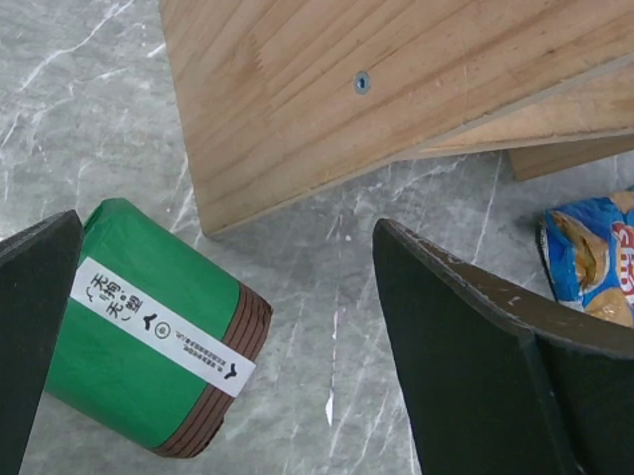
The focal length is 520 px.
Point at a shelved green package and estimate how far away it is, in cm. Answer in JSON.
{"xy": [144, 292], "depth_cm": 25.9}
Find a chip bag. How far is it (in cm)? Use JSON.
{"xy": [607, 248], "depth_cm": 53.2}
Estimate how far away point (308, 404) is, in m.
0.402
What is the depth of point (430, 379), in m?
0.103
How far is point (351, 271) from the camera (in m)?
0.452
